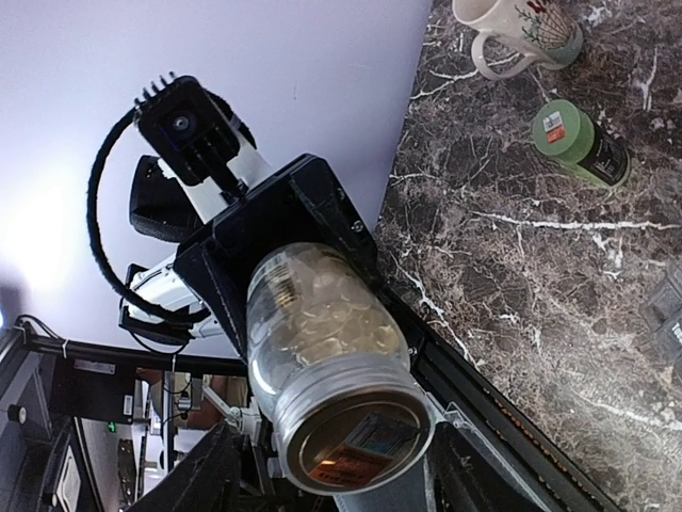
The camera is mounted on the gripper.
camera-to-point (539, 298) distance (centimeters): 35.3
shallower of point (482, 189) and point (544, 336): point (544, 336)
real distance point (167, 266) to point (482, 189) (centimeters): 40.9
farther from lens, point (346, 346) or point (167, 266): point (167, 266)
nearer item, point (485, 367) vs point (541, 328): point (541, 328)
